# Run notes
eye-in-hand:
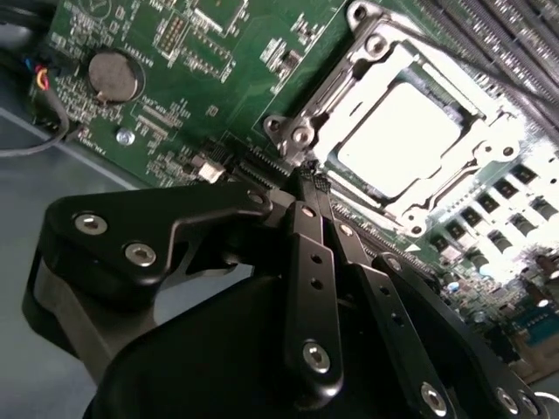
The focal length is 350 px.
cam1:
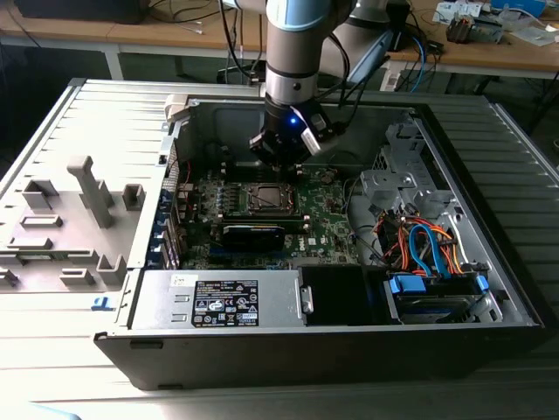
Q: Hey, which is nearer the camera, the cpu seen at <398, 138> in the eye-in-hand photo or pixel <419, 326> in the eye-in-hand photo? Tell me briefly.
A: Pretty sure it's pixel <419, 326> in the eye-in-hand photo.
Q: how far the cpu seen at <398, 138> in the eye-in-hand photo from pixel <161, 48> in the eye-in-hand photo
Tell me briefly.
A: I get 10.7 cm.
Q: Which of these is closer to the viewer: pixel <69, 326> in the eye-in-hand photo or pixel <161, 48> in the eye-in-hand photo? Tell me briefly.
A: Pixel <69, 326> in the eye-in-hand photo is nearer.
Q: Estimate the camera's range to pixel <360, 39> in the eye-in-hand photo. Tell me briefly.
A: Roughly 13.3 cm from the viewpoint.
